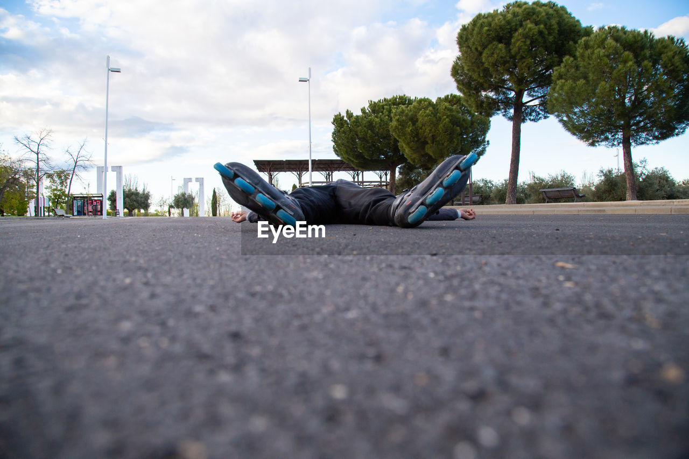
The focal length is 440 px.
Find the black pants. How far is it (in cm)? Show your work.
Pixel: (344, 204)
Edges: (289, 194), (388, 206)
Apparent span = sqrt((388 - 289)^2 + (206 - 194)^2) = 100 px
Actual span: about 35.9 cm
Depth = focal length * actual span / apparent span = 440 * 35.9 / 100 = 158.0 cm
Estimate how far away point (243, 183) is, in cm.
125.0
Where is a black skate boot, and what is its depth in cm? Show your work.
Pixel: (259, 194)
Edges: (214, 164), (302, 220)
Apparent span = sqrt((302 - 214)^2 + (220 - 164)^2) = 104 px
Actual span: about 30.4 cm
Depth = focal length * actual span / apparent span = 440 * 30.4 / 104 = 128.6 cm
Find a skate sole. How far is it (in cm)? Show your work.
Pixel: (257, 197)
Edges: (214, 164), (295, 225)
Apparent span = sqrt((295 - 214)^2 + (225 - 164)^2) = 101 px
Actual span: about 29.2 cm
Depth = focal length * actual span / apparent span = 440 * 29.2 / 101 = 127.2 cm
